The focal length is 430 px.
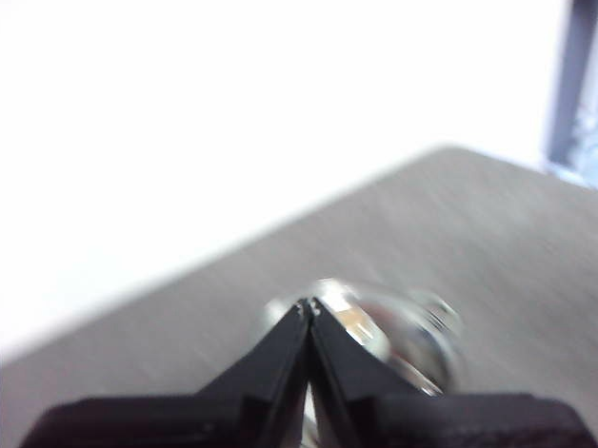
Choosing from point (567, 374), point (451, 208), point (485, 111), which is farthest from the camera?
point (485, 111)

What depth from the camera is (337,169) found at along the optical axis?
3.458ft

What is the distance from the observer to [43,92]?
2.125 feet

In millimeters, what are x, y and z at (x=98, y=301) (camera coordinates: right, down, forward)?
(-374, 146, 820)

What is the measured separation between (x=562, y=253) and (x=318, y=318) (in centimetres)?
82.4

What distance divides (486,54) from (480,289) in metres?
0.75

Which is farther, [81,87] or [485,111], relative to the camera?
[485,111]

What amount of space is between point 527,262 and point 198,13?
2.363ft

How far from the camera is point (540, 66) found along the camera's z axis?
4.446ft

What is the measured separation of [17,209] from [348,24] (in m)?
0.70

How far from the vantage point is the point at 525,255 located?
79.7cm

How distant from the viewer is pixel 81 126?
0.69m

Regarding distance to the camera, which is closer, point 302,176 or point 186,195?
point 186,195

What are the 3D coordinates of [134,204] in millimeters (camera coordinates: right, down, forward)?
(-298, -35, 793)

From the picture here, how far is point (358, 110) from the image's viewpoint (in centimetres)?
101.4

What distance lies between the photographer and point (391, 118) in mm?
1083

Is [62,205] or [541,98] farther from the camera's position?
[541,98]

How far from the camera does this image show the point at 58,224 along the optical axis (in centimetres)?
72.6

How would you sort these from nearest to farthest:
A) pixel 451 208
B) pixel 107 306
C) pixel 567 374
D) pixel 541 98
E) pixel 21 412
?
pixel 567 374 < pixel 21 412 < pixel 107 306 < pixel 451 208 < pixel 541 98

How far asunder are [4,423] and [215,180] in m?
0.52

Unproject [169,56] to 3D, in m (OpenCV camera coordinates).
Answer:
(-0.216, -0.281, 0.733)

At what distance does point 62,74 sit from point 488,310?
2.471 feet

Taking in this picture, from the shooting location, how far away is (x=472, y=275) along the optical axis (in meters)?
0.77
